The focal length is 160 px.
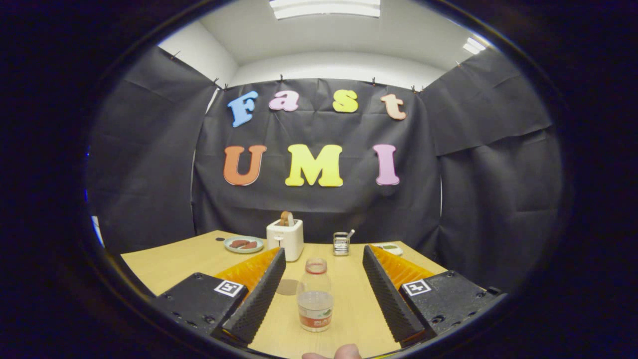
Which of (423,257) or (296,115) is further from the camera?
(296,115)

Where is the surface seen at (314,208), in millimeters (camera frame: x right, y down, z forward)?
(-51, 150, 922)

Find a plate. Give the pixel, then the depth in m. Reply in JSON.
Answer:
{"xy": [243, 244], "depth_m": 0.683}

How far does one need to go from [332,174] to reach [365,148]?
288mm

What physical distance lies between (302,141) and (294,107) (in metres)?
0.345

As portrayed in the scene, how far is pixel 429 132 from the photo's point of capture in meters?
0.987

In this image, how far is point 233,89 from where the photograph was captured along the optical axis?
1135 millimetres

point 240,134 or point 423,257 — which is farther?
point 240,134

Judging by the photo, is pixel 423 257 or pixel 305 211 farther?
pixel 305 211

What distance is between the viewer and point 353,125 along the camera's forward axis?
1.030 meters

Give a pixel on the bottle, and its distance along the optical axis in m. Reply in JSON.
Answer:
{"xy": [315, 294], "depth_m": 0.185}

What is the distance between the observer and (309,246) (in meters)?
0.765

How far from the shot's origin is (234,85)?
1252 millimetres

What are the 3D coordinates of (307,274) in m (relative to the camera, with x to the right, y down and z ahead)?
(-0.025, 0.156, 0.216)

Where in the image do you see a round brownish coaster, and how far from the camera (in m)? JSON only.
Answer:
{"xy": [287, 287], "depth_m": 0.390}

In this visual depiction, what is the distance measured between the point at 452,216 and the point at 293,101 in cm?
144.9

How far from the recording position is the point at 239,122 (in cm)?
106.4

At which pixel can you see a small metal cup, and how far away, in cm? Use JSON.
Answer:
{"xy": [341, 244], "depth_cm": 68.3}

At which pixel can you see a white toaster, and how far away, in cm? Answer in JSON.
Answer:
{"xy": [284, 238], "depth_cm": 56.9}

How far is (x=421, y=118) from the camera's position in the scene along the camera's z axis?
101.4cm

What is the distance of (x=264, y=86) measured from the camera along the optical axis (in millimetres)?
1123

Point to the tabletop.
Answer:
(169, 266)

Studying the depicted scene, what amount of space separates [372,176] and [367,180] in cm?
4.5
